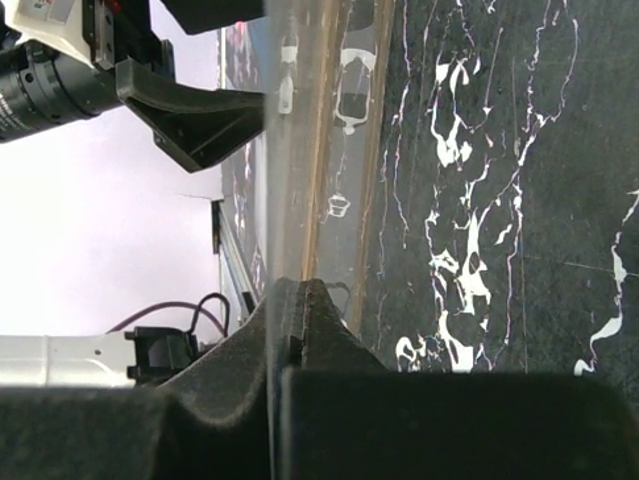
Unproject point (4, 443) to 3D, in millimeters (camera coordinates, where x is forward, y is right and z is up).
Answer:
(31, -17, -11)

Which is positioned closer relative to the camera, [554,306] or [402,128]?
[554,306]

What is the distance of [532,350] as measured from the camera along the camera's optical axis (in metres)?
0.185

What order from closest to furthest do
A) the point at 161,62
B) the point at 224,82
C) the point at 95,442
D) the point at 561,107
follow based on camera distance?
1. the point at 95,442
2. the point at 561,107
3. the point at 161,62
4. the point at 224,82

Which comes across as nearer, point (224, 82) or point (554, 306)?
point (554, 306)

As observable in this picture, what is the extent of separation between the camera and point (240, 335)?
101mm

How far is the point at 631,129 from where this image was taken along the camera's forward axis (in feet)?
0.450

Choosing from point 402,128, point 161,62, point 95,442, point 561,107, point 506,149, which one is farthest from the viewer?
point 161,62

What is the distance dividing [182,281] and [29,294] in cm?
22.9

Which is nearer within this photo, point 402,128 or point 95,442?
point 95,442

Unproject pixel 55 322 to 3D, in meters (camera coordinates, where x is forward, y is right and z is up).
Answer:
(0.914, -0.418, -0.130)

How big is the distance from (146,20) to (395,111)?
0.202 m

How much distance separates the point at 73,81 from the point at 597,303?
0.316 m

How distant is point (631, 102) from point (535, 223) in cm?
5.0

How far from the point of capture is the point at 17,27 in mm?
279

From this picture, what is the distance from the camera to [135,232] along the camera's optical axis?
877mm

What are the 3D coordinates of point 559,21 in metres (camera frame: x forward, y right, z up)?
(0.155, 0.067, 0.061)

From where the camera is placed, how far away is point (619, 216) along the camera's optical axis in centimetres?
14.4

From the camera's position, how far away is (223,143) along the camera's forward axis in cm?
36.7

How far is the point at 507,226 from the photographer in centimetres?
18.9

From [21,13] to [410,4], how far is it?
0.186 m

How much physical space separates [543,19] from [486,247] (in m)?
0.078

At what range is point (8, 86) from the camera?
347mm
